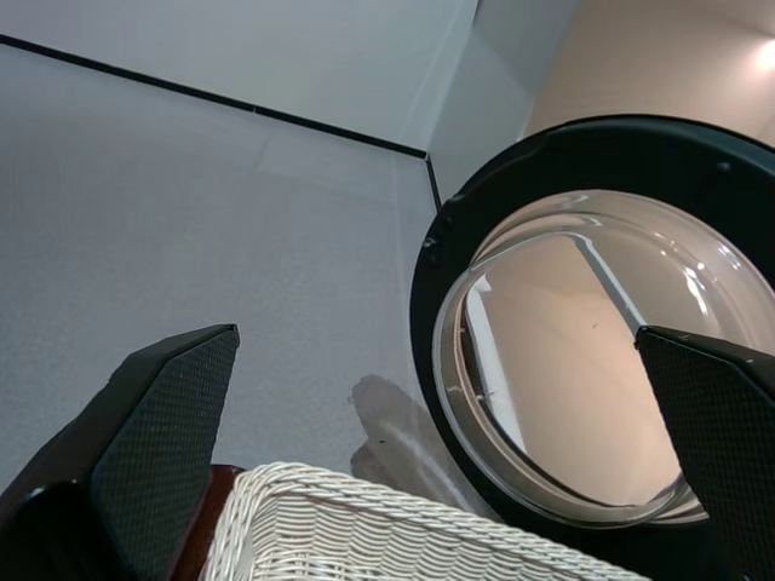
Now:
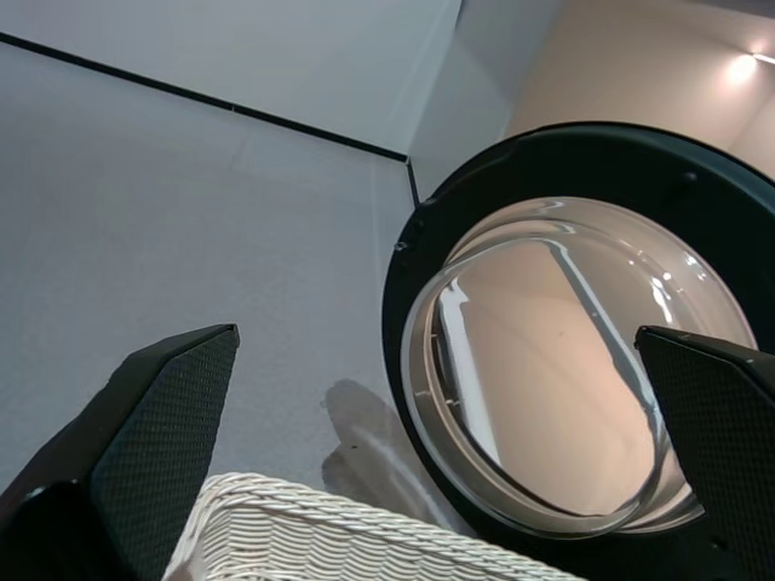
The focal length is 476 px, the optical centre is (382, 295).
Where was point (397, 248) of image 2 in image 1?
[425, 244]
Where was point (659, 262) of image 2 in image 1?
[692, 252]
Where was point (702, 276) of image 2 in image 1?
[737, 265]
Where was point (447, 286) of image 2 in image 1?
[475, 282]
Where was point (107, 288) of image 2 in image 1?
[139, 289]
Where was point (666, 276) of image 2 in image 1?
[700, 266]
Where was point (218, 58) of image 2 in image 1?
[238, 61]
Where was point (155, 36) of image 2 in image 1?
[177, 42]
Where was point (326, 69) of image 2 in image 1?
[344, 68]
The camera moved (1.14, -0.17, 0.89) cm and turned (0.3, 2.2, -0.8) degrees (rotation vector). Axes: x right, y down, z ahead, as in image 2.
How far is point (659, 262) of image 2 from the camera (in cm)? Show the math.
Match in image 1: (692, 252)
Lens distortion: small
With the camera's turn undone = (692, 252) rotated by (-0.3, -2.2, 0.8) degrees = (667, 260)
Shift in x = 667 − 659 = 8 px, too small to triangulate
Depth by eye ≈ 30.8 cm
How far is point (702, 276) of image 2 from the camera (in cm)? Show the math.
Match in image 1: (737, 265)
Lens distortion: small
With the camera's turn undone = (737, 265) rotated by (-0.3, -2.2, 0.8) degrees = (710, 273)
Shift in x = 710 − 702 = 8 px, too small to triangulate
Depth by eye ≈ 29.6 cm
